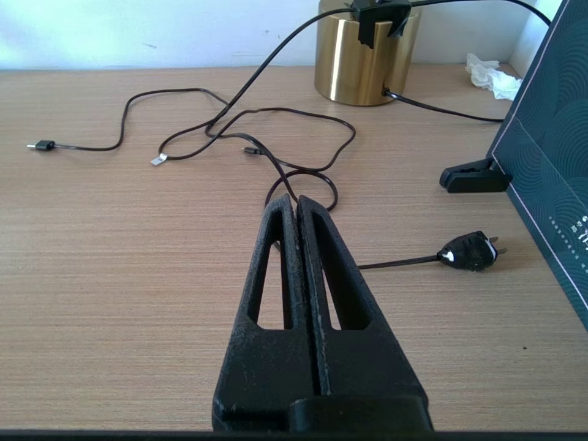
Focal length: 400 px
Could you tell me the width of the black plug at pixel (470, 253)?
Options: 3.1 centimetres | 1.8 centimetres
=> 3.1 centimetres
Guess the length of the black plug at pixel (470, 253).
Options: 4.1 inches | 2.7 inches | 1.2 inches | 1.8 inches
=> 1.8 inches
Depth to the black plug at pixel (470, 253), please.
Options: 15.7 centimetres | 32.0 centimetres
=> 32.0 centimetres
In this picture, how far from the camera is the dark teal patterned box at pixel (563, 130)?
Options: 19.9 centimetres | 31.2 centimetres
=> 31.2 centimetres
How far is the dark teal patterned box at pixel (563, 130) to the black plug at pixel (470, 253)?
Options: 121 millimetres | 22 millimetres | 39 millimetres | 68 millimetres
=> 121 millimetres
